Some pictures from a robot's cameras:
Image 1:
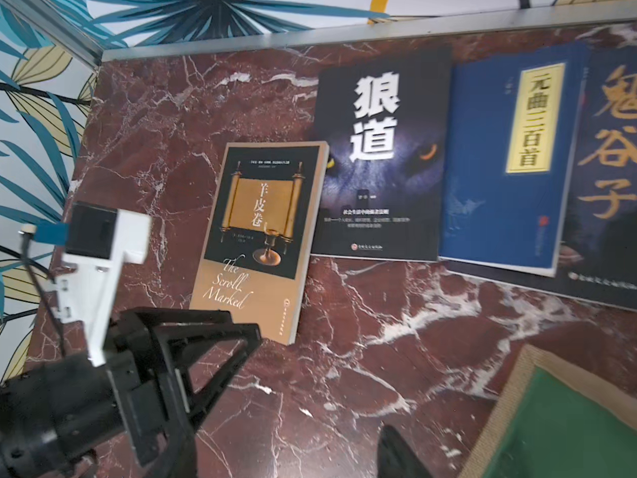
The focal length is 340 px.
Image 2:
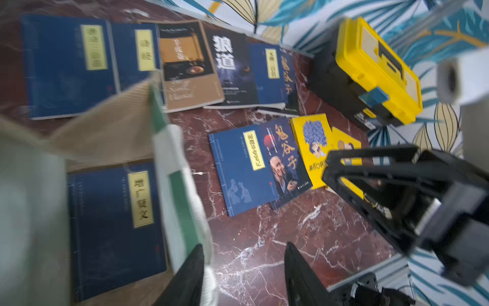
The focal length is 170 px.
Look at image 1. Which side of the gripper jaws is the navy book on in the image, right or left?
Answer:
Right.
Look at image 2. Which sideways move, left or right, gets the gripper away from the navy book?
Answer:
Right.
